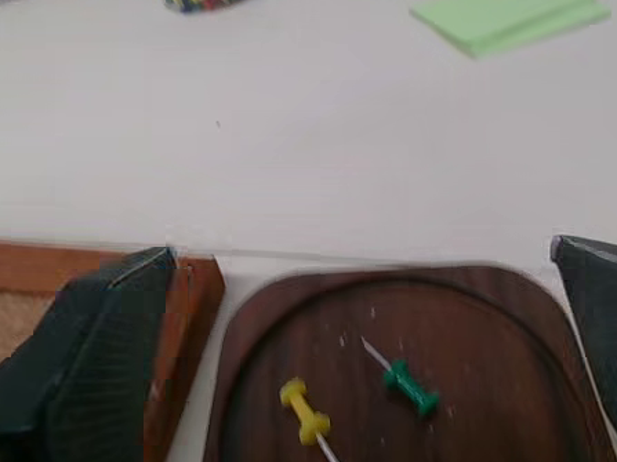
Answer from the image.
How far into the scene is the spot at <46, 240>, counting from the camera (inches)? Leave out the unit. 7.6
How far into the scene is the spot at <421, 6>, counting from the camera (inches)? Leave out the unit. 11.5
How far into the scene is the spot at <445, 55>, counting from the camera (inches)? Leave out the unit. 10.0
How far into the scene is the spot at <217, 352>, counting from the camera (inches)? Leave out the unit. 5.9
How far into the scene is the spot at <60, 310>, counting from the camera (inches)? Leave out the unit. 2.8
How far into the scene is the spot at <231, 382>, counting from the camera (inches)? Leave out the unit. 5.5
